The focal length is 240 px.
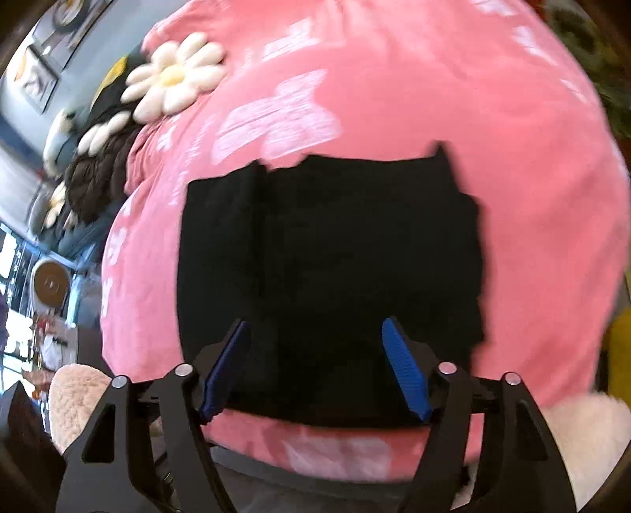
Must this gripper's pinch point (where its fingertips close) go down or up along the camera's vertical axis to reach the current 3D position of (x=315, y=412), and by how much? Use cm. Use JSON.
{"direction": "down", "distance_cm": 8.9}

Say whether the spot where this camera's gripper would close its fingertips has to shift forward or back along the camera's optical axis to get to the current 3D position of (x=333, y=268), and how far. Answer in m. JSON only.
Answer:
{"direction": "forward", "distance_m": 0.053}

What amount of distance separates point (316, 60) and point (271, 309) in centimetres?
55.7

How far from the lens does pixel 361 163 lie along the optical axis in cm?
22.3

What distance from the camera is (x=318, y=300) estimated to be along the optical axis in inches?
7.09

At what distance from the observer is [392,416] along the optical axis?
150 mm

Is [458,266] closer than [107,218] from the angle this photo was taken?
Yes

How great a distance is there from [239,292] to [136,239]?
0.384 m

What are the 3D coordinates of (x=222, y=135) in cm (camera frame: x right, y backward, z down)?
(-16.9, -38.2, -22.1)

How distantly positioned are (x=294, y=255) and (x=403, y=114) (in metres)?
0.236

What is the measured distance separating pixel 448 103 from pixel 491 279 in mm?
261

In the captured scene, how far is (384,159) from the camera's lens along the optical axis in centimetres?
24.2

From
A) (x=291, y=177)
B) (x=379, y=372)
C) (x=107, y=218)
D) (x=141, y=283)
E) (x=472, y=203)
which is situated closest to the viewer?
(x=379, y=372)

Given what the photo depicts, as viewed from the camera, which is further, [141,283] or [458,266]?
[141,283]

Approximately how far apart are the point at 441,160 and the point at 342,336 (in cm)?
19.4

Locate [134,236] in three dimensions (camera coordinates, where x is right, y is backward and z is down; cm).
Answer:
(-39.7, -42.7, -4.3)

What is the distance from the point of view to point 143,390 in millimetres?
61

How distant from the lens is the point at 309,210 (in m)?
0.212

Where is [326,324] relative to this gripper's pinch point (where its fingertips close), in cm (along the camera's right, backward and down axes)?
(0.7, -4.8, 1.4)

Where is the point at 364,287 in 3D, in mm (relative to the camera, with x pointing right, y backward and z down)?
(35, -172, 22)

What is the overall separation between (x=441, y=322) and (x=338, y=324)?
0.259 ft

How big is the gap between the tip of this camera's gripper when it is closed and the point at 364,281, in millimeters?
59

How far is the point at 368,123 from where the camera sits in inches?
10.58

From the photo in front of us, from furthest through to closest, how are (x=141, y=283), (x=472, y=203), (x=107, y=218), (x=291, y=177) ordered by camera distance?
(x=107, y=218) → (x=141, y=283) → (x=291, y=177) → (x=472, y=203)

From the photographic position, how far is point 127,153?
68.0cm

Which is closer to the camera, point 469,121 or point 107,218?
point 469,121

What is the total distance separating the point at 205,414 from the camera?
0.057m
